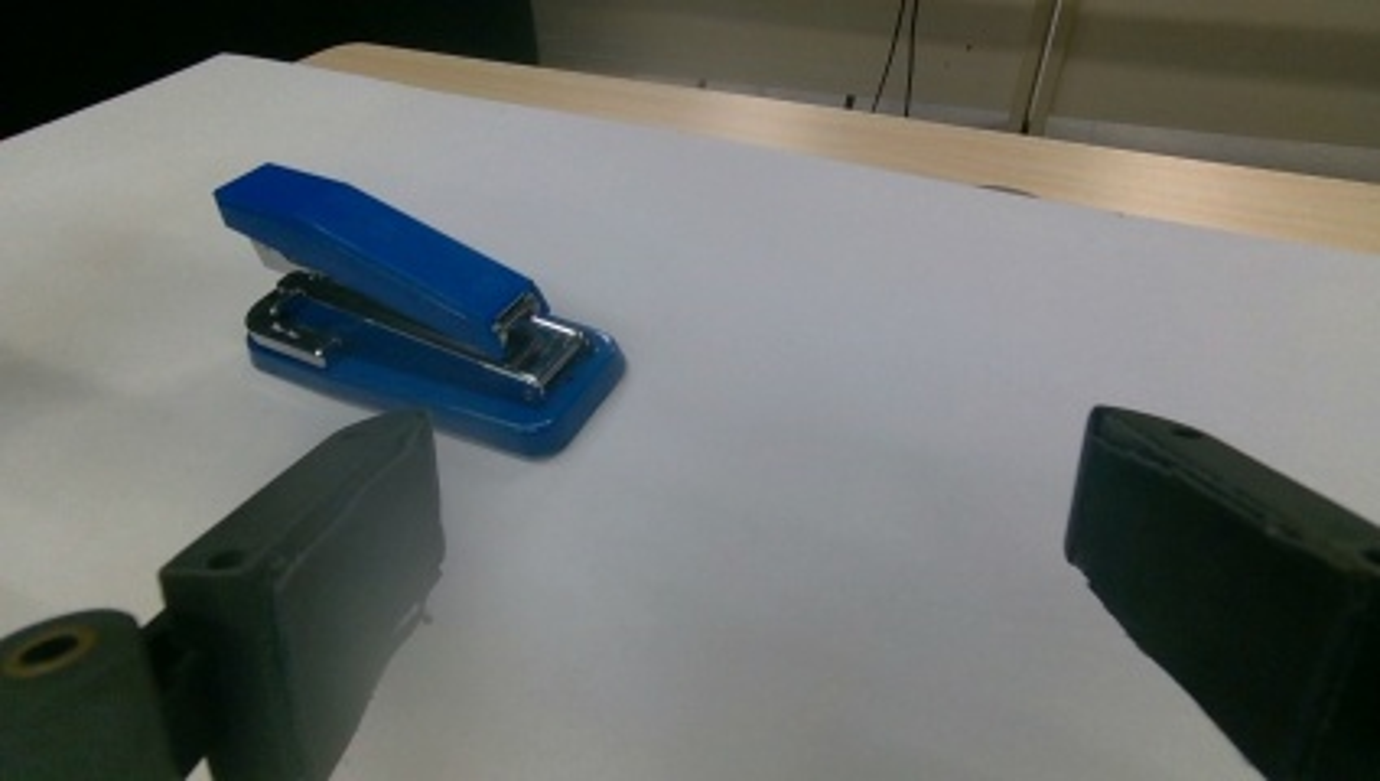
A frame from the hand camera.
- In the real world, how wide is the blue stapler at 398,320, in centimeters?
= 5.8
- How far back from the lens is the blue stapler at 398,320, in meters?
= 0.221
